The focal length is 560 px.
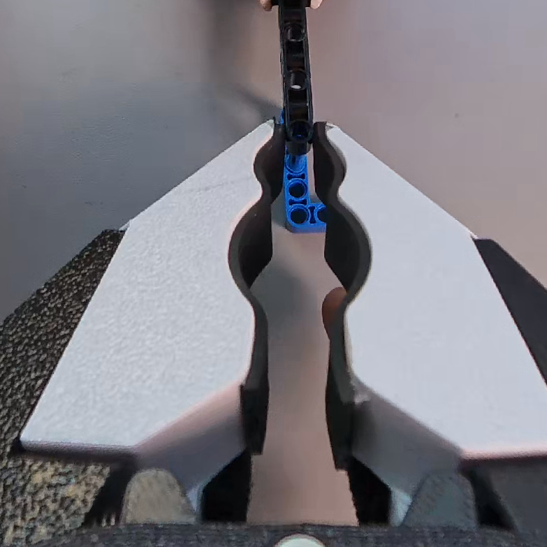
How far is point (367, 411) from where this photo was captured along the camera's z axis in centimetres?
7.4

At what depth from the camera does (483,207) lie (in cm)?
17.5

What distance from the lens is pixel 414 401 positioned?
71 mm

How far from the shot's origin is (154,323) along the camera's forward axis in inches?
3.23

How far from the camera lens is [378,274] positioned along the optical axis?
8.8 cm

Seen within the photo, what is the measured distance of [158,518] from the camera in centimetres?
6.2
